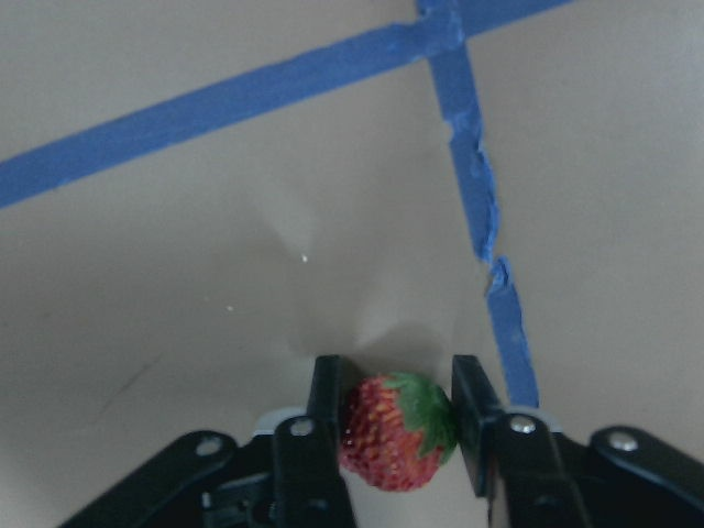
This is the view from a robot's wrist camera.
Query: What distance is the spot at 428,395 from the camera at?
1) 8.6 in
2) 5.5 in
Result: 2) 5.5 in
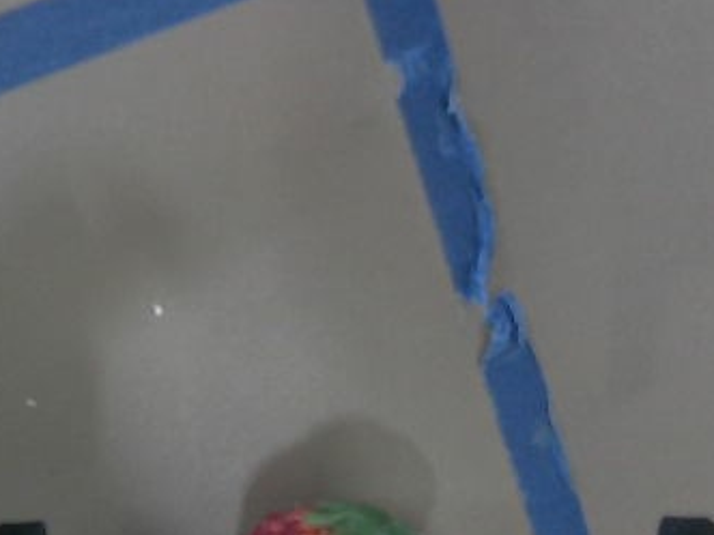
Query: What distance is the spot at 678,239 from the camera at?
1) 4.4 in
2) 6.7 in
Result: 2) 6.7 in
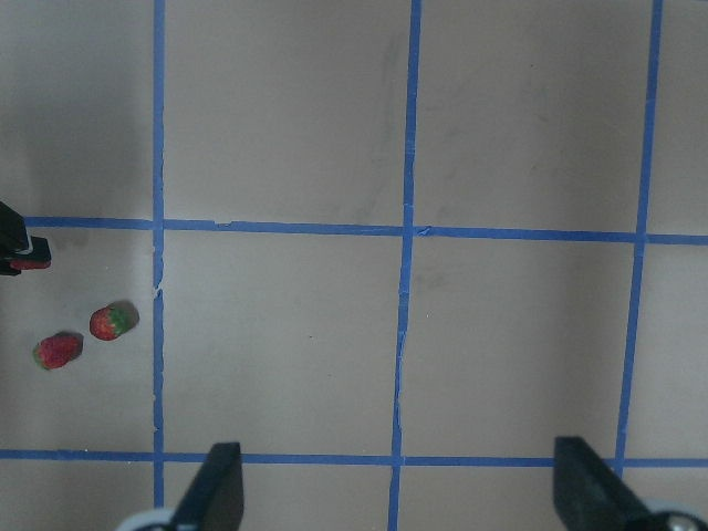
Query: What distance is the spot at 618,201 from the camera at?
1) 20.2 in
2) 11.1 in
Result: 1) 20.2 in
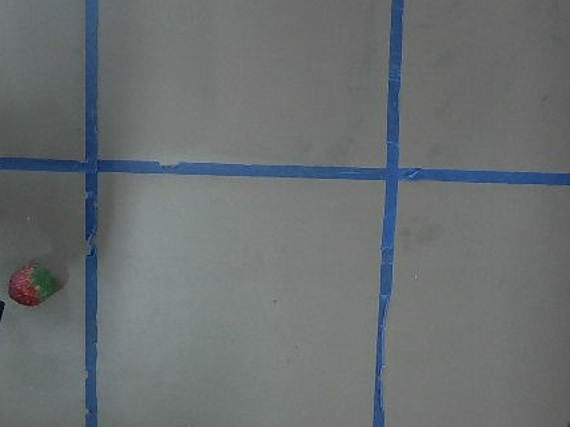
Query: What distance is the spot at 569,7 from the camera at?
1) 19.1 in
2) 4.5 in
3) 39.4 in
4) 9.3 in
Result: 1) 19.1 in
